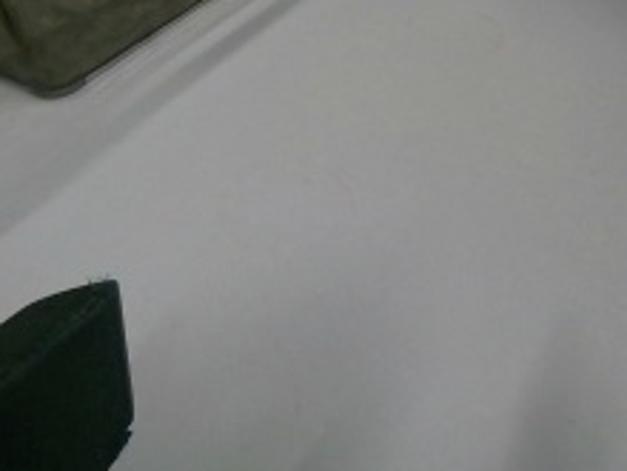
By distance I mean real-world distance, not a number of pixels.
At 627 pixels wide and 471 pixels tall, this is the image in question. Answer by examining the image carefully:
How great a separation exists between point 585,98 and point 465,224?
0.279 ft

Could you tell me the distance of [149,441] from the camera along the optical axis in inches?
5.46

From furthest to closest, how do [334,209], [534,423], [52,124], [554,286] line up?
[52,124]
[334,209]
[554,286]
[534,423]

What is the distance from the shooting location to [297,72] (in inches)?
9.23

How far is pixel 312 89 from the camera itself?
0.227m

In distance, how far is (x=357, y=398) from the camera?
144 mm

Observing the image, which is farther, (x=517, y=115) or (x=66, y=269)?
(x=517, y=115)

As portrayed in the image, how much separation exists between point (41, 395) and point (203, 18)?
0.216 metres

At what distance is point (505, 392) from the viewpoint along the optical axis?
145mm

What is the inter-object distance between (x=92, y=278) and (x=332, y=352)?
68 millimetres

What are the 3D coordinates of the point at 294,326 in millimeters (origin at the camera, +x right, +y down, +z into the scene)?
(-4, 23, 158)

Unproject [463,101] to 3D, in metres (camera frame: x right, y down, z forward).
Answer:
(0.055, -0.049, 0.223)

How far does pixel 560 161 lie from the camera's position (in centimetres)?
20.1

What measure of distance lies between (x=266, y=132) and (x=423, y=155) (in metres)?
0.053

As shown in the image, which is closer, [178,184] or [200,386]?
[200,386]

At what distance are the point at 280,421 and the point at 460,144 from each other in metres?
0.113

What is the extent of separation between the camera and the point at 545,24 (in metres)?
0.261

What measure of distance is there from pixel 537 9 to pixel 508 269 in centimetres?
15.4

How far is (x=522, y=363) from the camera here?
0.491 ft

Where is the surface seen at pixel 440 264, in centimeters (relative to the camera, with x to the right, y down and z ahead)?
(3.6, 0.8, 17.2)

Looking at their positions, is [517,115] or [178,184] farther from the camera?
[517,115]

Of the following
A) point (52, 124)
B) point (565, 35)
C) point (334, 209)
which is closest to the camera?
point (334, 209)

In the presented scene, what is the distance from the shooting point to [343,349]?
0.154m
